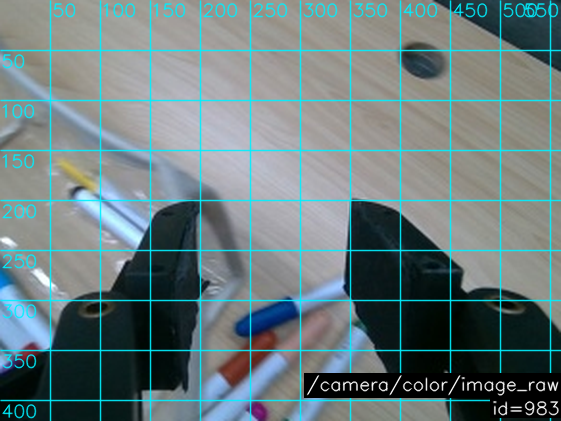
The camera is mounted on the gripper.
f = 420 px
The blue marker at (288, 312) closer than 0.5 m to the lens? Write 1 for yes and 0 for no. 1
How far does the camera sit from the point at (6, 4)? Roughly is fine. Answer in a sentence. The estimated depth of the point at (6, 4) from the camera is 0.40 m.
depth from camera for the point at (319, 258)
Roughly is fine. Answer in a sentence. Relative to the camera, the point at (319, 258) sits at a depth of 0.34 m.
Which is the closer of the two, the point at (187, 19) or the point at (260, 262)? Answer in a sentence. In the depth comparison of the point at (187, 19) and the point at (260, 262), the closer one is the point at (260, 262).
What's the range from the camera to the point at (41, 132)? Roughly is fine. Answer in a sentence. The camera is separated from the point at (41, 132) by 0.35 m.
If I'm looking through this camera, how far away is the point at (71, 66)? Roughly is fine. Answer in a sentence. The range from the camera to the point at (71, 66) is 0.38 m.
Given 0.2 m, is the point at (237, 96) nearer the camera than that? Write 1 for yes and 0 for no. 0
